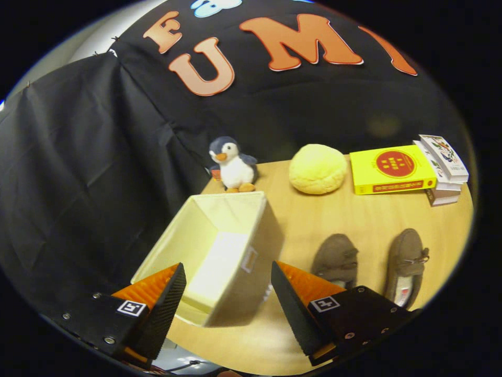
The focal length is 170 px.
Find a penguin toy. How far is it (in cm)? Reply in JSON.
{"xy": [233, 165], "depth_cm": 56.5}
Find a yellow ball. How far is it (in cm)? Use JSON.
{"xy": [317, 168], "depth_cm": 38.6}
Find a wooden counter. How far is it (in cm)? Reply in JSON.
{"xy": [305, 220], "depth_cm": 41.0}
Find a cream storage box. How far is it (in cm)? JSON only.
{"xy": [212, 246], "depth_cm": 44.1}
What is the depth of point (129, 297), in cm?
7.5
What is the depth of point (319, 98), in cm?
45.5
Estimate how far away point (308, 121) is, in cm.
55.2
